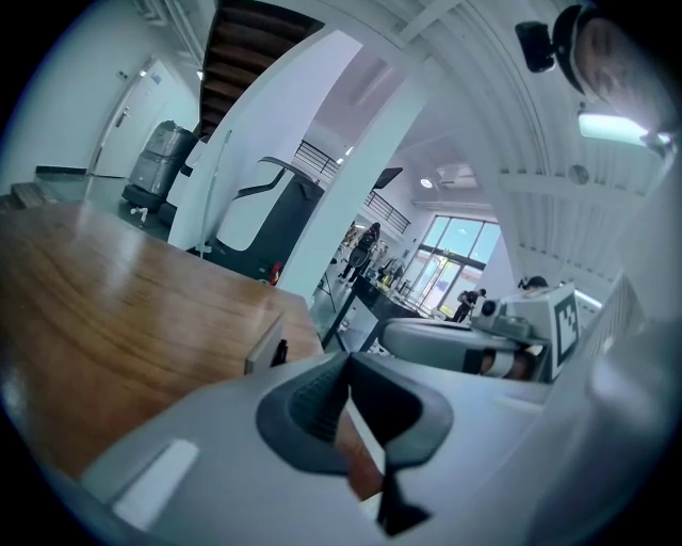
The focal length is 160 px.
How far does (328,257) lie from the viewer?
3.162ft

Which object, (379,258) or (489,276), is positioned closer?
(489,276)

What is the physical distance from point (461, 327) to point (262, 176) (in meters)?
1.452

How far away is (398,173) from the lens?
5.071 feet

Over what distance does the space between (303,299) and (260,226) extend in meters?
0.866

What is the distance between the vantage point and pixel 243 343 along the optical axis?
0.890 feet

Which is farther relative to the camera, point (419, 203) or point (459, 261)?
point (419, 203)

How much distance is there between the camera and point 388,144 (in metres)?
0.837

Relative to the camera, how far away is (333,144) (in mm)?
5439

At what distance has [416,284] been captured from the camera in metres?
6.898

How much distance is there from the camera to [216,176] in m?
0.785

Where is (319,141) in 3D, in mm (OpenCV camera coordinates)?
(-967, -5248, 5343)

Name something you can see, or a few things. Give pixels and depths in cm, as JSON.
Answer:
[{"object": "pen holder", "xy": [264, 349], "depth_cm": 11.3}]

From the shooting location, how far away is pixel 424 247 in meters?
7.206

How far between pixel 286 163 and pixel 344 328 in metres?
1.479

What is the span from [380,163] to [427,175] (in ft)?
23.336

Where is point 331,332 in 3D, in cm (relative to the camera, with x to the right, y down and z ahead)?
(-10.1, 52.8, 136.9)

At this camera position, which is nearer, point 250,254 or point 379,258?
point 250,254
